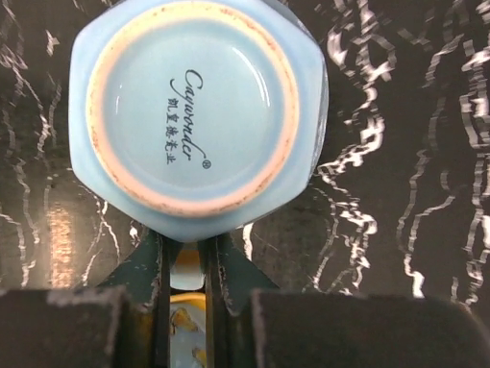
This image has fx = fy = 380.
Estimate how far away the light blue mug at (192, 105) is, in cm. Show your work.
Physical size: about 5.6 cm
Edge pixels: (69, 105), (327, 105)
Apparent size = 327 - 69 = 258 px
Distance from the camera = focal length * physical size / apparent size = 380 * 5.6 / 258 = 8.2 cm
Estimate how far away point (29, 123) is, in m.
0.30
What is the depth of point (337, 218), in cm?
30.5
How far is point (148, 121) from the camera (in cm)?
8.0
